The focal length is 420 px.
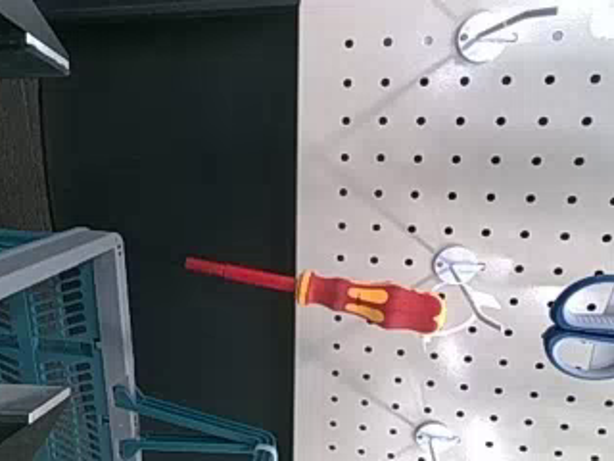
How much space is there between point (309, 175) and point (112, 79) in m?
0.205

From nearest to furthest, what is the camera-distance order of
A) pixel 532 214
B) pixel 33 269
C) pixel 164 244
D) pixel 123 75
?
pixel 33 269
pixel 532 214
pixel 123 75
pixel 164 244

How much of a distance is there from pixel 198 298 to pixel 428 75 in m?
0.290

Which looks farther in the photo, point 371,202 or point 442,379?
point 442,379

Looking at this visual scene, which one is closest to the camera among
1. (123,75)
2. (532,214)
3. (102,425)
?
(102,425)

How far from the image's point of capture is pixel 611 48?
307 millimetres

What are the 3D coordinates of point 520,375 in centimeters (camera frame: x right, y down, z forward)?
(18.5, 12.7, 37.5)

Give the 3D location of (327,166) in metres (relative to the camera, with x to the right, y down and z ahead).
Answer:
(0.016, -0.054, 0.350)

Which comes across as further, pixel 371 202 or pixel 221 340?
pixel 221 340

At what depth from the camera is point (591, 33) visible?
306 millimetres

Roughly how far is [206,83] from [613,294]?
0.335 metres

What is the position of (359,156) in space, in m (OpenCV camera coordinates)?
(0.042, -0.060, 0.345)

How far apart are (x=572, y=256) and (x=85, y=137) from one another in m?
0.440

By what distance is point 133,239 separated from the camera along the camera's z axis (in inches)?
16.02

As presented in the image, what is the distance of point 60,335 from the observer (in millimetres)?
293

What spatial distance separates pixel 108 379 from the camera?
0.967 ft

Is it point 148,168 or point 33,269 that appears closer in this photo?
point 33,269

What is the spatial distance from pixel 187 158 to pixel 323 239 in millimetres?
146

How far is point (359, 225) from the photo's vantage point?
359 millimetres

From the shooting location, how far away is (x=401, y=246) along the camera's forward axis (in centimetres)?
35.9

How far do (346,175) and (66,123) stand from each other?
0.900 feet

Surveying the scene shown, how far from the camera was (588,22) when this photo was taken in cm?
30.5

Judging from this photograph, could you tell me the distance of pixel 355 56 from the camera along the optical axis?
327mm
